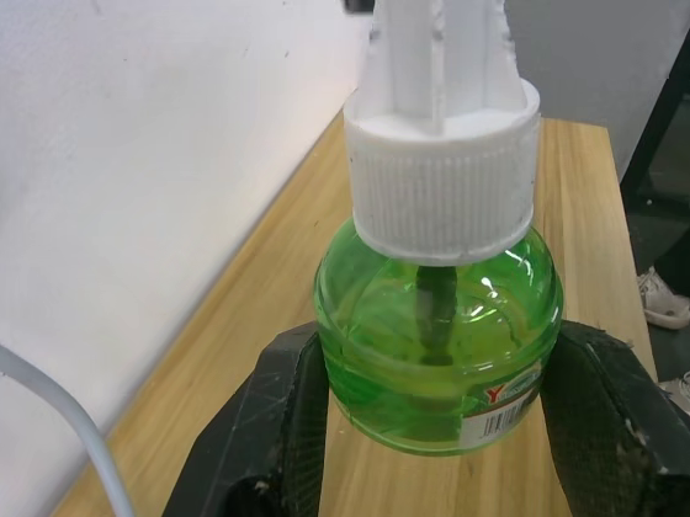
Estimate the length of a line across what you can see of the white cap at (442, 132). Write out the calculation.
True size ≈ 2.4 cm
Edge pixels: (346, 132), (537, 132)
Apparent size = 537 - 346 = 191 px
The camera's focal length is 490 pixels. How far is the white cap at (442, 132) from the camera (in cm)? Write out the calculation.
Depth = focal length · true size / apparent size = 490 · 2.4 / 191 = 6.2 cm
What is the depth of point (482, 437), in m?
0.083
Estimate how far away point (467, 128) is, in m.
0.058
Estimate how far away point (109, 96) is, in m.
0.226
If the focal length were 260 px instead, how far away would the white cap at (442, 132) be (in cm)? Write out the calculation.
Depth = focal length · true size / apparent size = 260 · 2.4 / 191 = 3.3 cm
